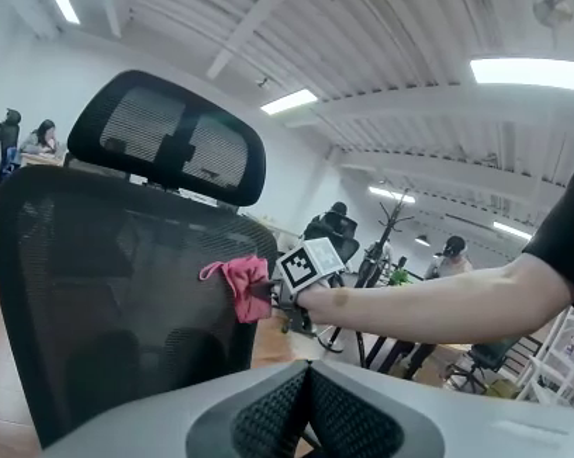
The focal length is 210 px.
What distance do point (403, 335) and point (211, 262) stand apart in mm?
353

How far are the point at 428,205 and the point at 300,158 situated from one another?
3.028 metres

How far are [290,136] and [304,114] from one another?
599mm

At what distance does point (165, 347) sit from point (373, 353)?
2034mm

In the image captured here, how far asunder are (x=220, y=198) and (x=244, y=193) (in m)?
0.051

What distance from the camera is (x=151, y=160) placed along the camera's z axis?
0.338 metres

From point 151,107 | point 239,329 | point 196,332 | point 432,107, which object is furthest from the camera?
point 432,107

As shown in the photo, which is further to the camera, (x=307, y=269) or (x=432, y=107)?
(x=432, y=107)

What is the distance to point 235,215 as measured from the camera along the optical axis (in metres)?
0.446

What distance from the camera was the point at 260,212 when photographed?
428.4 centimetres

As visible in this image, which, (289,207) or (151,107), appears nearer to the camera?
(151,107)

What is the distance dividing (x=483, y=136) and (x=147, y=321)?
3.301 meters

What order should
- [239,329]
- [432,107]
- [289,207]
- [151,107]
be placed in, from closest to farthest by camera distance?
[151,107] < [239,329] < [432,107] < [289,207]

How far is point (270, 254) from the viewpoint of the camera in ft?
1.630

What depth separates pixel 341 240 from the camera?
71.62 inches

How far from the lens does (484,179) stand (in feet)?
7.583

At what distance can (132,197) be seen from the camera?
31.1 cm

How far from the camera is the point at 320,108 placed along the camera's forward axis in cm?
324.4

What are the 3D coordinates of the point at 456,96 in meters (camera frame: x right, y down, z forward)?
(1.570, -1.352, 1.548)

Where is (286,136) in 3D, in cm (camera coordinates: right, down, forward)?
(-3.0, -180.5, 407.3)

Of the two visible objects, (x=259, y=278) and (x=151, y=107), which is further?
(x=259, y=278)

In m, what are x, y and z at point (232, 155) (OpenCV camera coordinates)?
(-0.106, -0.145, 0.410)

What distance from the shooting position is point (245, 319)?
414 millimetres
